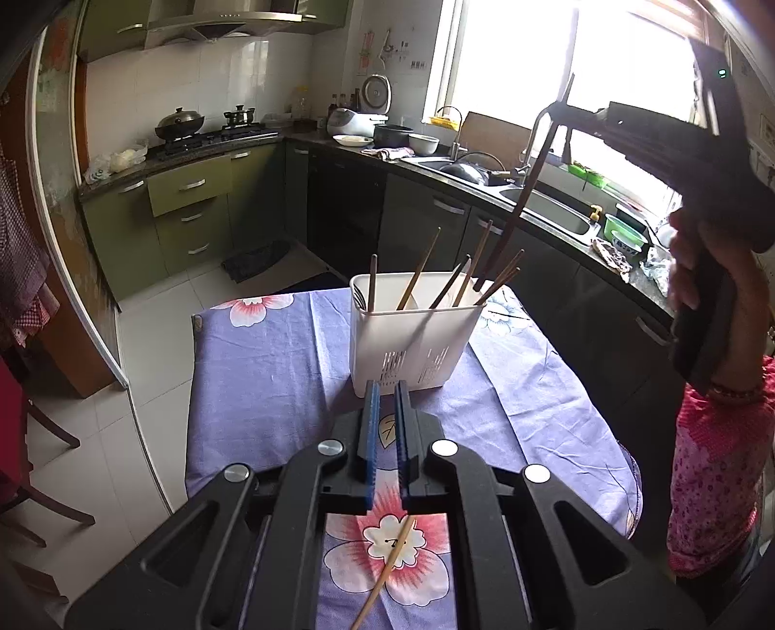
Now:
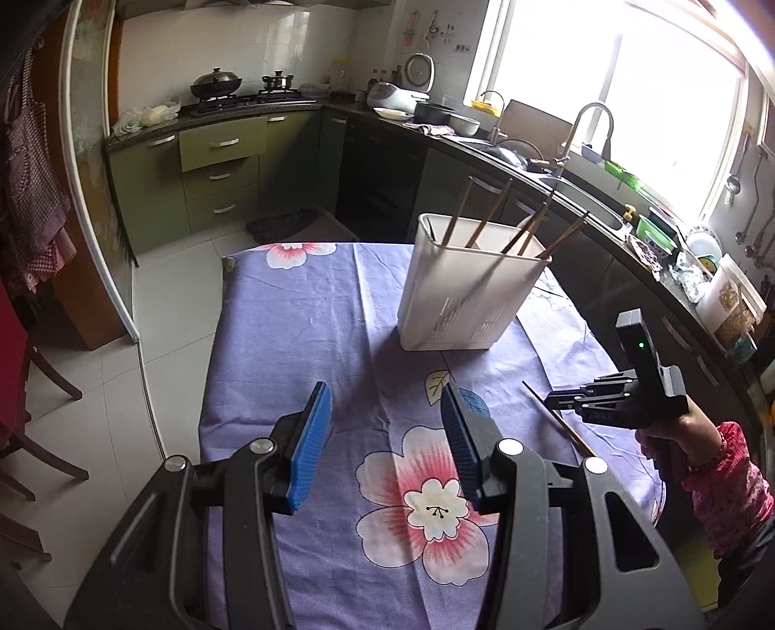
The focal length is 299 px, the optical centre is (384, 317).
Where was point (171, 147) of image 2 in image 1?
[141, 192]
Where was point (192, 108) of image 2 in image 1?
[158, 149]
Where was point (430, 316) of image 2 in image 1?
[374, 369]
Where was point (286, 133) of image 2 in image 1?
[251, 168]
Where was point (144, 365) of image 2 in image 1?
[135, 410]
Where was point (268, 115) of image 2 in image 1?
[231, 152]
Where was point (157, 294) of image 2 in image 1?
[141, 339]
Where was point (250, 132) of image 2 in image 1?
[215, 171]
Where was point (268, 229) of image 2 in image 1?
[244, 265]
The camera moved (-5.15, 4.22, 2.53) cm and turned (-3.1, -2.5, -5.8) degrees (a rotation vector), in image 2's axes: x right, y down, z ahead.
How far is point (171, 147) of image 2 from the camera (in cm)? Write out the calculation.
Same point in image 1: (141, 192)
Lens distortion: too large to triangulate
Depth by eye ≈ 103.2 cm
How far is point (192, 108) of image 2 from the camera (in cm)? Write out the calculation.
Same point in image 1: (158, 149)
Lens distortion: too large to triangulate
Depth by eye ≈ 119.7 cm
